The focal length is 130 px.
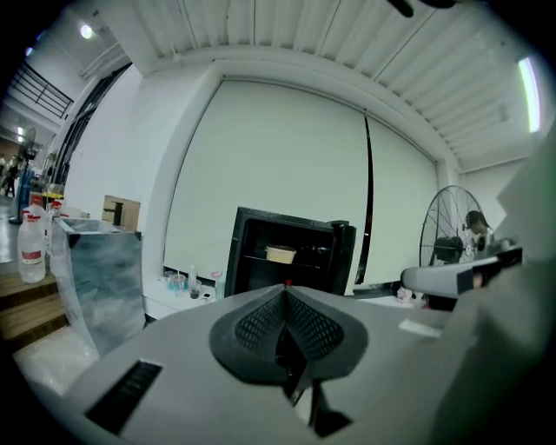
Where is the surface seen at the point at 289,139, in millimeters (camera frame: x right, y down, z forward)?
(86, -726, 1048)

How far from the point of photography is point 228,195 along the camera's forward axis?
97.6 centimetres

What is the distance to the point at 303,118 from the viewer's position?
1077 millimetres

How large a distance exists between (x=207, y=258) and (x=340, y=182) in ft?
4.235

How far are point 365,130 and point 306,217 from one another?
4.134 ft

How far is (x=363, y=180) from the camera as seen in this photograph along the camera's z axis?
43.66 inches

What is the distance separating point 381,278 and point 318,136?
1.537 metres

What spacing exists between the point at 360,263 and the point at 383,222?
18.74 inches

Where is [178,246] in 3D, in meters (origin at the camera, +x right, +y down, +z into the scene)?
(-0.836, 0.206, 0.915)

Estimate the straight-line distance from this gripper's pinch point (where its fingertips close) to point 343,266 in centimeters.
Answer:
36.7

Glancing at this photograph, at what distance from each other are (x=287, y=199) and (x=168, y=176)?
39.03 inches

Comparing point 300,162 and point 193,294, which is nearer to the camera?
point 193,294

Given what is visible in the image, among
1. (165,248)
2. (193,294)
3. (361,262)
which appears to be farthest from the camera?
(361,262)

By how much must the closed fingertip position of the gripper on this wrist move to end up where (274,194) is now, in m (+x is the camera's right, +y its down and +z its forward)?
(-0.054, -0.267, 0.902)

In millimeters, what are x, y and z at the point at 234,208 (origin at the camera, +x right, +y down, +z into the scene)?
(-353, -103, 976)

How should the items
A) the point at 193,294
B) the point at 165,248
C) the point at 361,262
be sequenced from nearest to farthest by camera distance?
the point at 193,294, the point at 165,248, the point at 361,262

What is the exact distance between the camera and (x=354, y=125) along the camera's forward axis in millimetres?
1142

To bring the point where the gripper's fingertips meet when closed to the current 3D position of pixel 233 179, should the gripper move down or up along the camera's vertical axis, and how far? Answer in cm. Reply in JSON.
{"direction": "up", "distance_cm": 38.8}

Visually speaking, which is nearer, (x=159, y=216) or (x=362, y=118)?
(x=159, y=216)

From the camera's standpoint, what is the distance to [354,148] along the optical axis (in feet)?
3.673

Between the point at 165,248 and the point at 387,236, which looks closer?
the point at 165,248

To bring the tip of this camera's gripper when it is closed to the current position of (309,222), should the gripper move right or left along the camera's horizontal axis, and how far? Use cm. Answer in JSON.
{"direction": "right", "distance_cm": 9.4}

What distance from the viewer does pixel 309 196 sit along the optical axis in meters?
1.041

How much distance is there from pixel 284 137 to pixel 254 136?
267 mm

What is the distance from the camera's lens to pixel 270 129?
1.035 m

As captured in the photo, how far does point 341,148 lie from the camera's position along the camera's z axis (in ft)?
3.613

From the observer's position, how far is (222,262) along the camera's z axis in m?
0.949
